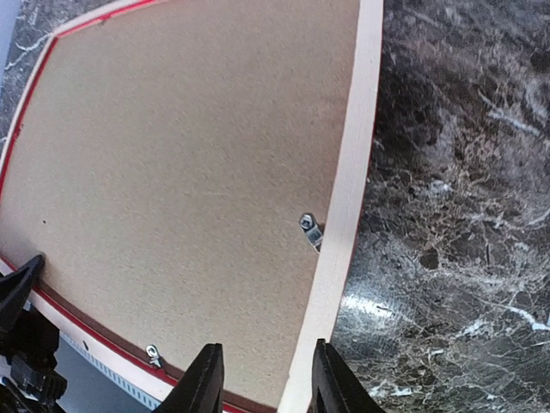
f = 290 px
Input: From where this photo was taken, how far away is the point at (148, 46)?
A: 22.5cm B: 8.5cm C: 13.8cm D: 5.3cm
Output: A: 22.5cm
Input: quick check: the point at (371, 253) or the point at (194, 178) closer to cam?
A: the point at (194, 178) B: the point at (371, 253)
Output: A: the point at (194, 178)
Input: How much distance separates the camera from the point at (186, 346)?
A: 10.5cm B: 28.9cm C: 17.4cm
Output: C: 17.4cm
Input: which of the point at (52, 183) and the point at (259, 21) does the camera see from farther away
A: the point at (52, 183) B: the point at (259, 21)
Output: A: the point at (52, 183)
Input: How far away from the viewer does the point at (149, 218) sit?
A: 36.0cm B: 19.5cm
Output: B: 19.5cm
